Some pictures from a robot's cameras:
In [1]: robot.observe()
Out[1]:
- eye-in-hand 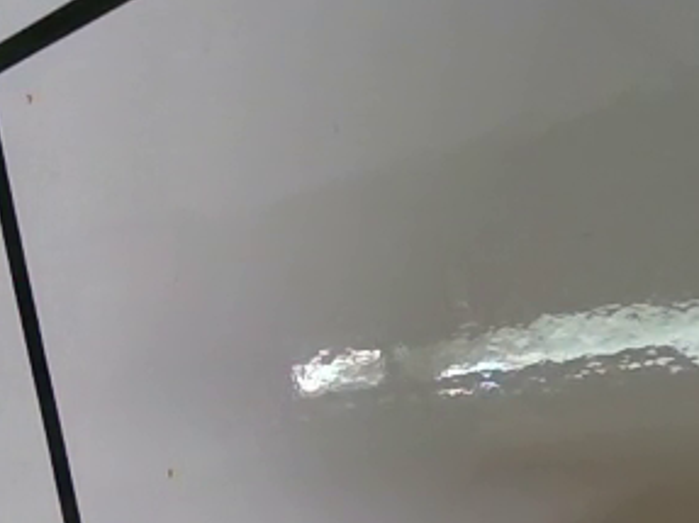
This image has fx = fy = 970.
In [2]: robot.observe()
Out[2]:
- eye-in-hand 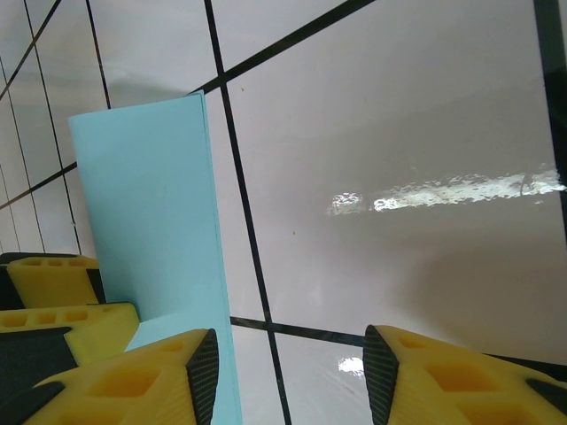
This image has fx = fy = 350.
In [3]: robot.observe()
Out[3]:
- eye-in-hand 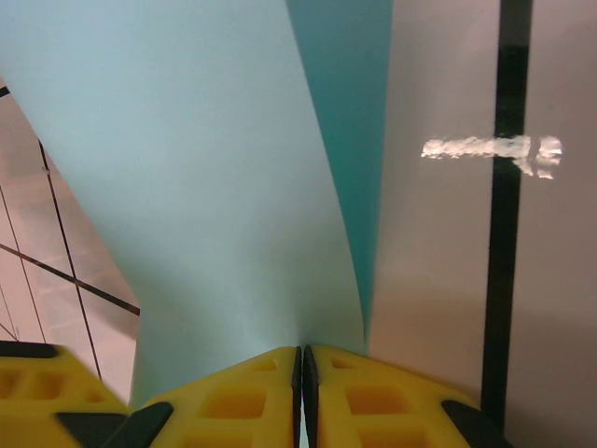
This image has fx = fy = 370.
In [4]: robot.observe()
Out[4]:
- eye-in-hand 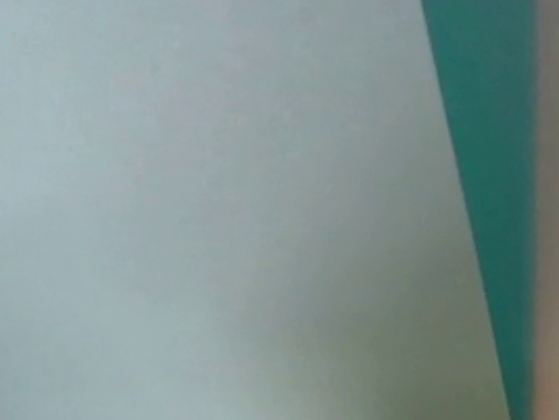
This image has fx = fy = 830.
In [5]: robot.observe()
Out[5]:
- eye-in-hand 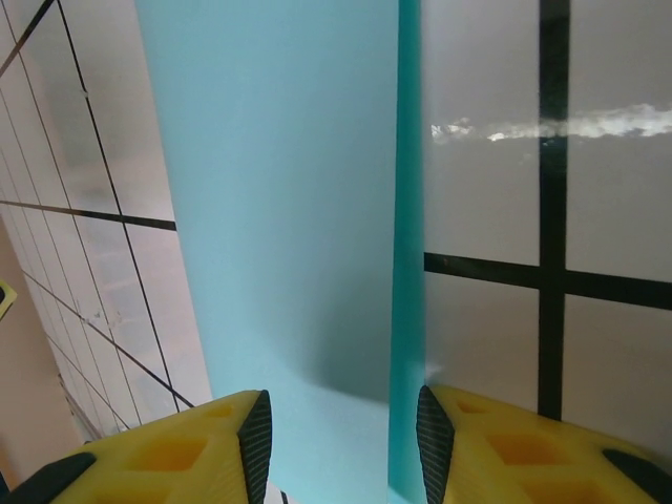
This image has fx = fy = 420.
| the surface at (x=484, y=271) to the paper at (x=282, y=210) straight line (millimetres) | 54 |
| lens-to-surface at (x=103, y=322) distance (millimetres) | 312 |
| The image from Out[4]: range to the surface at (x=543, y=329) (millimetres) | 72 |
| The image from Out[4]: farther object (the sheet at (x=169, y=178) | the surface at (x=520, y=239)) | sheet at (x=169, y=178) |
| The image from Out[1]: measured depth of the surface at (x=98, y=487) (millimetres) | 133 |
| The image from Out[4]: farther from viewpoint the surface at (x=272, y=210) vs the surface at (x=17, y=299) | surface at (x=17, y=299) |
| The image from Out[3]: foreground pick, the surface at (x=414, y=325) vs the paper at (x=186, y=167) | surface at (x=414, y=325) |
